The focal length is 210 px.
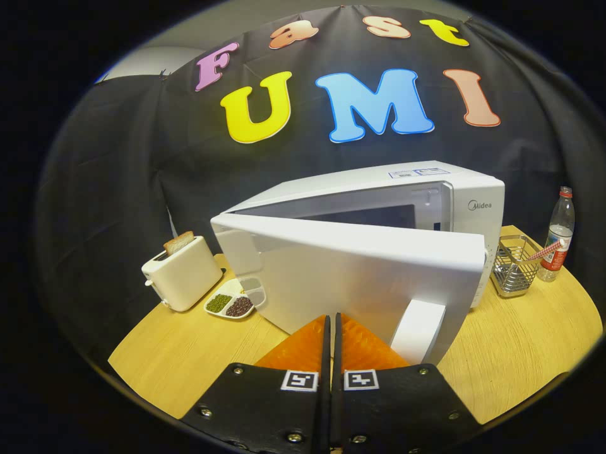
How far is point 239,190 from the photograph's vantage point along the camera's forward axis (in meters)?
0.769

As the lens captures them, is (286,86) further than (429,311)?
Yes

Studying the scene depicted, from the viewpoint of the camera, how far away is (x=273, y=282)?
220 millimetres

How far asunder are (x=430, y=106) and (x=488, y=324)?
2.238 ft

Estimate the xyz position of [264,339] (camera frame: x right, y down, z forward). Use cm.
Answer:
(-7.9, 23.2, 32.2)

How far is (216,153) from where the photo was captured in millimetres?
740

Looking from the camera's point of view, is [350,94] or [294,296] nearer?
[294,296]

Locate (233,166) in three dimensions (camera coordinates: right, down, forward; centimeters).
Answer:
(-27.7, -26.8, 74.1)

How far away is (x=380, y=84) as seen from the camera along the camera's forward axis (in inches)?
18.70

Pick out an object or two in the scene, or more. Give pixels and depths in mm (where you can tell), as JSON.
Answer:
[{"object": "wire basket", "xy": [514, 267]}, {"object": "microwave", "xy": [406, 209], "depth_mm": 208}, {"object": "plastic bottle", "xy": [555, 233]}, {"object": "toaster", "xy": [182, 272], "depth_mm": 475}, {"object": "handle", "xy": [419, 331], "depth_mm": 84}, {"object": "divided dish", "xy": [233, 299], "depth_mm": 464}]

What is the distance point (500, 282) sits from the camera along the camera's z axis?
22.6 cm

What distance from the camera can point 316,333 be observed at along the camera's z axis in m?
0.111

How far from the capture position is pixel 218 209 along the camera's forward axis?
82.2 centimetres

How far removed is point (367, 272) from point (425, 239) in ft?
0.135

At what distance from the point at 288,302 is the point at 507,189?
73.9cm

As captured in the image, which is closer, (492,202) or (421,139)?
(492,202)

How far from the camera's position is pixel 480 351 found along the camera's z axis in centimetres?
14.5

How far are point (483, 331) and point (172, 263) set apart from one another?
26.05 inches
